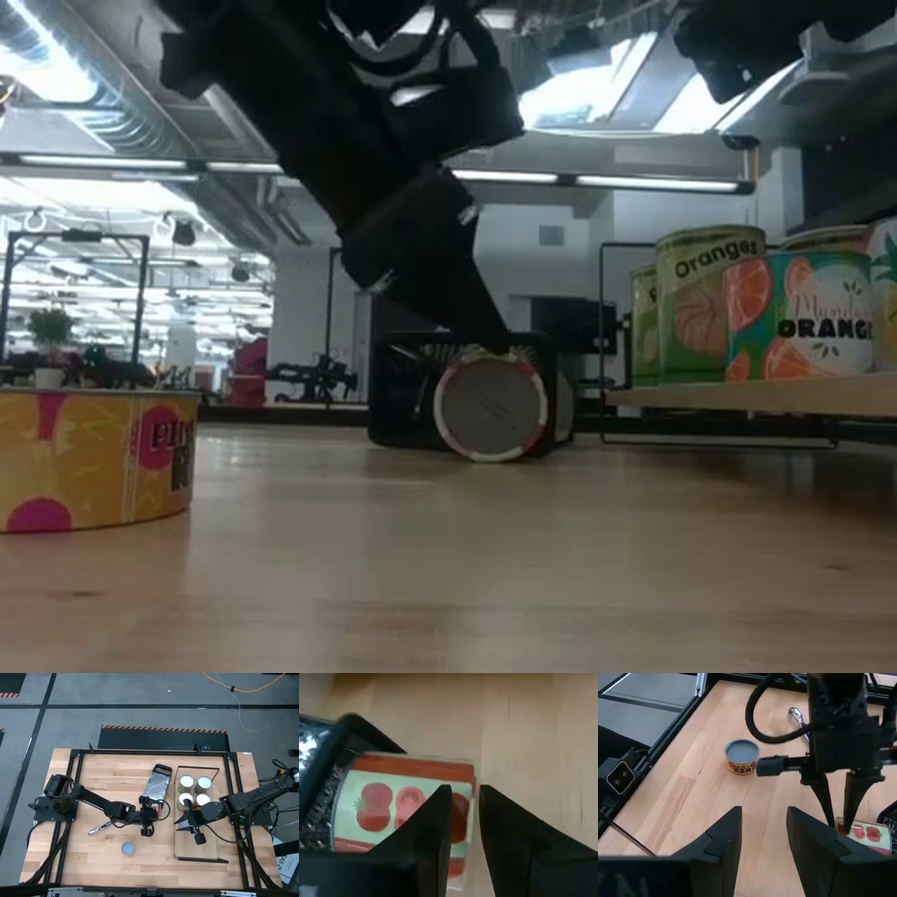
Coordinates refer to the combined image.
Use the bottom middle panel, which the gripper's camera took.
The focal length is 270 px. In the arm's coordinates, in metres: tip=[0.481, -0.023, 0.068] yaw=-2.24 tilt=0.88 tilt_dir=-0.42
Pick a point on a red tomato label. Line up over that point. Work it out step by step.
Red tomato label: pixel (406, 807)
Spot straight below the gripper: (465, 797)
Gap right in the image ≈ -0.025 m
Gap up in the image ≈ -0.003 m
Image right, in the arm's axes = (cos(yaw), sin(yaw)) = (cos(-2.24), sin(-2.24)) = (-0.620, -0.784)
Image up, in the arm's axes = (-sin(yaw), cos(yaw)) = (0.784, -0.620)
Move = gap right × image right + gap up × image up = -0.025 × (-0.620, -0.784) + (-0.003) × (0.784, -0.620) = (0.013, 0.021) m
Goal = tip + move = (0.481, -0.023) + (0.013, 0.021) = (0.494, -0.002) m
Length of the move = √(0.013² + 0.021²) = 0.025 m
Lined up to begin with (within 0.02 m)? 0.025 ≥ 0.02, so no
